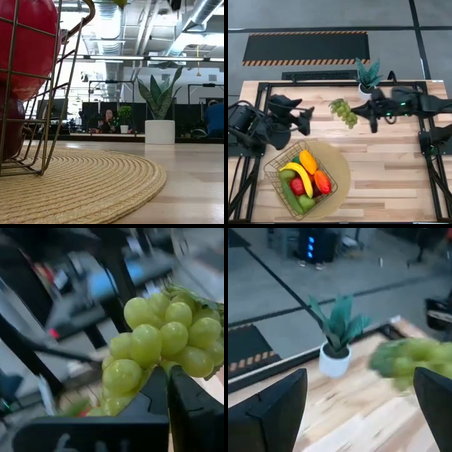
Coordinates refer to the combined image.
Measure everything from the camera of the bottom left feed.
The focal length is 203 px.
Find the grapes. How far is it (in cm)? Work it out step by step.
Pixel: (165, 346)
Endpoints: (174, 322), (175, 354)
Span in the image = sqrt((175 - 174)^2 + (354 - 322)^2) = 32 px
Real span: about 1.8 cm
Distance = focal length * real span / span in the image = 203 * 1.8 / 32 = 11.4 cm
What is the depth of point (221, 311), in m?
0.135
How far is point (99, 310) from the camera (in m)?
1.002
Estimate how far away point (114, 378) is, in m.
0.109
